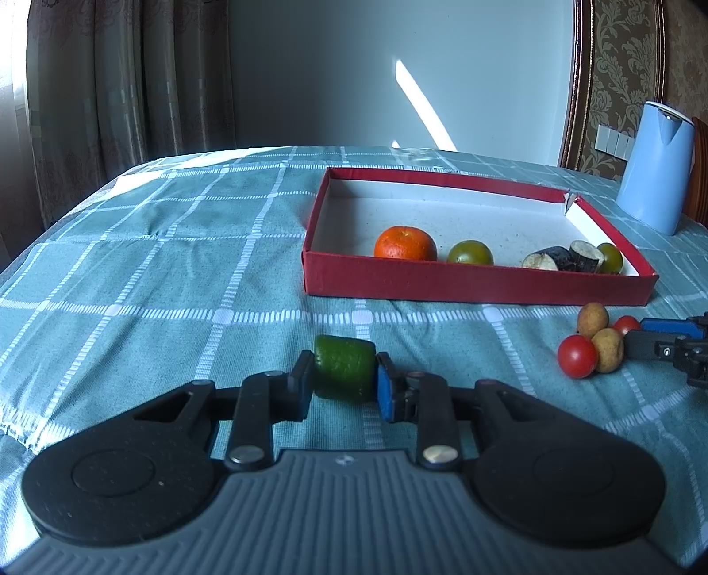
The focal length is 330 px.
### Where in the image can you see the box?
(478, 288)

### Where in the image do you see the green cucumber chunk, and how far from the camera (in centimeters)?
(343, 376), 13.1 centimetres

